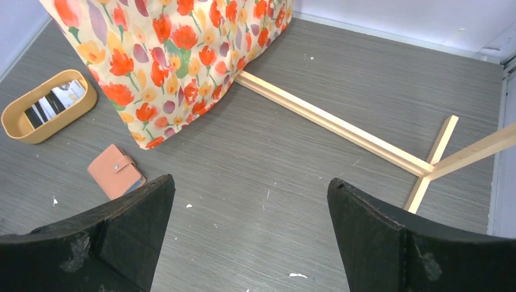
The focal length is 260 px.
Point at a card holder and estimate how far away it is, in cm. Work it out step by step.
Pixel: (117, 176)
Edges: (100, 185), (132, 160)
Size in the image = sqrt((132 - 100)^2 + (185 - 160)^2) = 41 px
Physical size ≈ 7.9 cm
Distance = focal length * physical size / size in the image = 260 * 7.9 / 41 = 50.1 cm
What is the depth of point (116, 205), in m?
0.098
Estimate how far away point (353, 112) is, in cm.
54.8
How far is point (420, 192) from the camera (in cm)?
46.1
